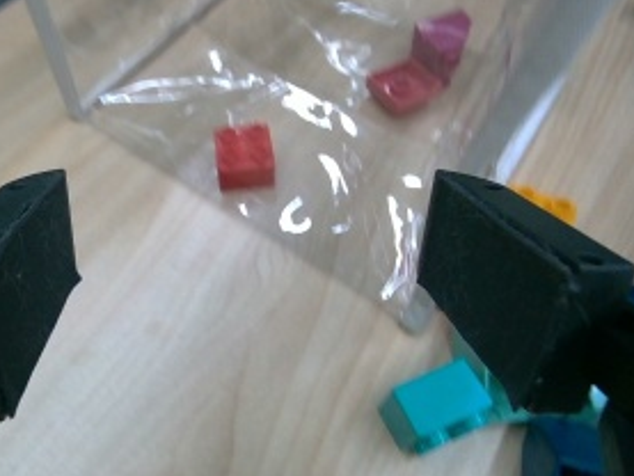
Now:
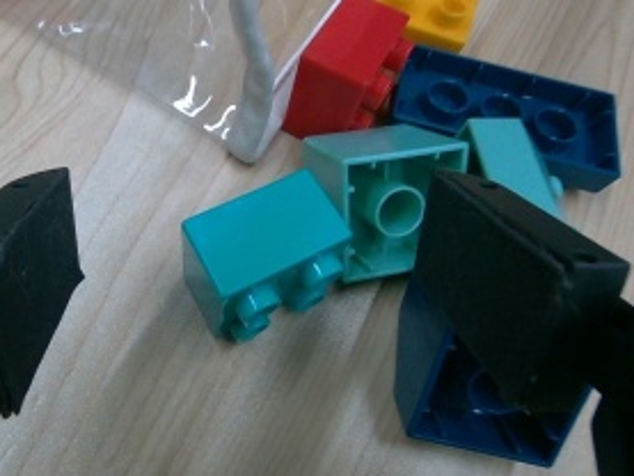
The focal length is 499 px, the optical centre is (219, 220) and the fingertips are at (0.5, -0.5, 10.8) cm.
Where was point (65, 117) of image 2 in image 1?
[290, 293]
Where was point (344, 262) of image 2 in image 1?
[484, 410]
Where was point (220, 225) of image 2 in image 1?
[414, 392]
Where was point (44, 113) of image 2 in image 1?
[277, 289]
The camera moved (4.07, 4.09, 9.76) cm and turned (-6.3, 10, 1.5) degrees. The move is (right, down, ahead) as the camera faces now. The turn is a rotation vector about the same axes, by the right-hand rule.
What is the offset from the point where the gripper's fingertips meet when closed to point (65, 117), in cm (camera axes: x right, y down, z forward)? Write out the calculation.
Same point in image 1: (290, 293)
Lens distortion: small
Corrected for the turn = (290, 293) rotated by (6.3, -10, -1.5) degrees = (203, 236)
Shift in x = 203 - 65 = 138 px
Pixels from centre = 203 - 219 = -16 px
Depth = (focal length * move right - pixels from centre * move ahead) / shift = (499 * 4.07 - (-16) * 9.76) / 138 = (2030.93 - (-156.16)) / 138 = 2187.09 / 138 = 15.8 cm
Right of the camera = (x - centre x) * depth / focal length = (65 - 219) * 15.8 / 499 = -4.9 cm
Down from the camera = (y - centre y) * depth / focal length = (117 - 220) * 15.8 / 499 = -3.3 cm
From the fingertips = (right, down, depth) - fingertips = (-4.9, -3.3, 15.8) - (0.5, -0.5, 10.8) = (-5.4, -2.8, 5.0) cm
Would the fingertips close on that exact spot? no
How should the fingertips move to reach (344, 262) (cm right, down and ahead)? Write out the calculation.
Same point in image 1: (484, 410)
Lens distortion: too large to triangulate
Estimated depth ≈ 12.6 cm
Right of the camera = (x - centre x) * depth / focal length = (344 - 219) * 12.6 / 499 = 3.2 cm
Down from the camera = (y - centre y) * depth / focal length = (262 - 220) * 12.6 / 499 = 1.1 cm
From the fingertips = (right, down, depth) - fingertips = (3.2, 1.1, 12.6) - (0.5, -0.5, 10.8) = (2.7, 1.6, 1.8) cm
Would the fingertips close on that exact spot? no
